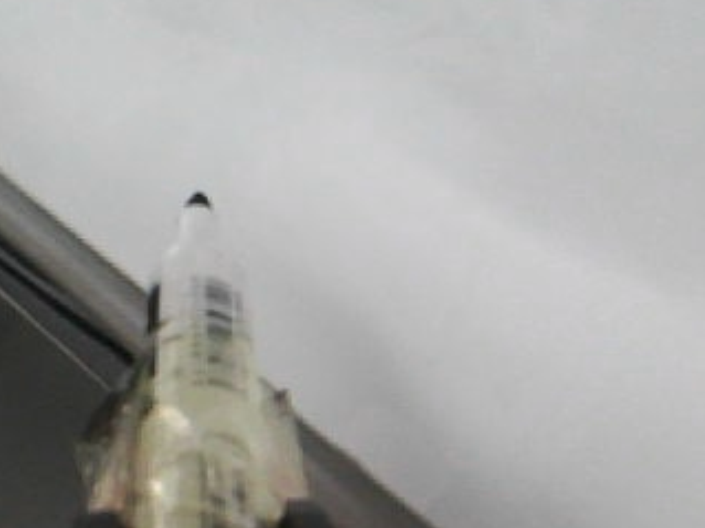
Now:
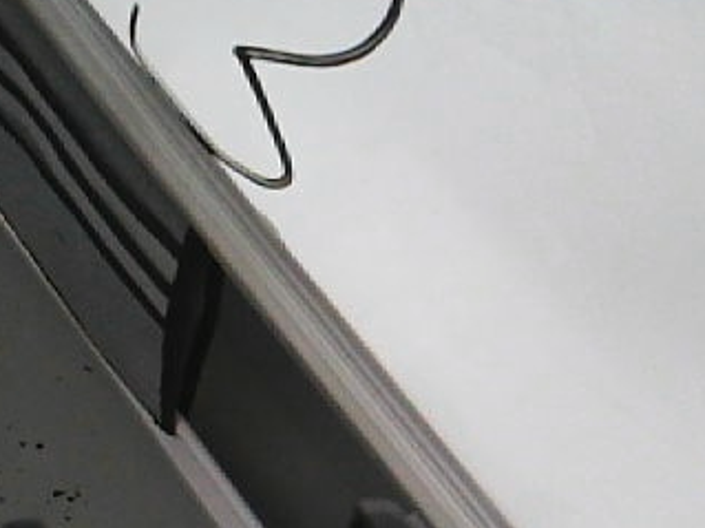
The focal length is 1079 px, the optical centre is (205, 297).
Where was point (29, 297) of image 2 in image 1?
hidden
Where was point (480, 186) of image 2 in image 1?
[572, 390]
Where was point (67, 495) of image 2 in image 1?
out of view
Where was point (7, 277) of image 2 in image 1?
hidden
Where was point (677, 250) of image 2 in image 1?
out of view
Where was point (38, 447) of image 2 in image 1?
out of view
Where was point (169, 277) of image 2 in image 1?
hidden
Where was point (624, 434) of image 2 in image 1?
out of view
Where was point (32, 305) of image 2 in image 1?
hidden
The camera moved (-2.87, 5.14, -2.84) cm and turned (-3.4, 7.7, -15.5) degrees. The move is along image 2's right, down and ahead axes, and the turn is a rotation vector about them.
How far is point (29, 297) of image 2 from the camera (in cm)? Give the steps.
In image 1: hidden, so can't triangulate
Depth by eye ≈ 119.6 cm
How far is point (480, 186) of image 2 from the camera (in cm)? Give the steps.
In image 1: (572, 390)
Lens distortion: small
Corrected for the turn = (572, 390) rotated by (3.4, -7.7, 15.5) degrees = (389, 396)
Disparity in y = 396 - 186 = 210 px
Pixels from centre = 396 - 297 = 99 px
Depth = (focal length × move down - pixels from centre × move ahead) / disparity = (1079 × 5.14 - 99 × (-2.84)) / 210 = (5546.06 - (-281.16)) / 210 = 5827.22 / 210 = 27.7 cm
